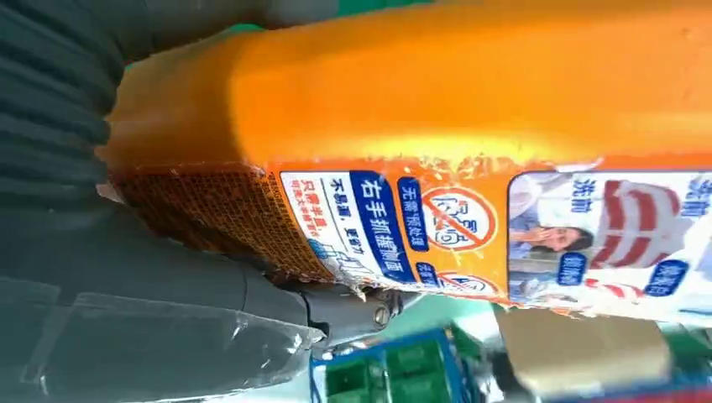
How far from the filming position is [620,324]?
1.811 ft

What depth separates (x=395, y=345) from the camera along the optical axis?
8.156 feet

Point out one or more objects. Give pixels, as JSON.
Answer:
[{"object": "bottle", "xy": [470, 143]}]
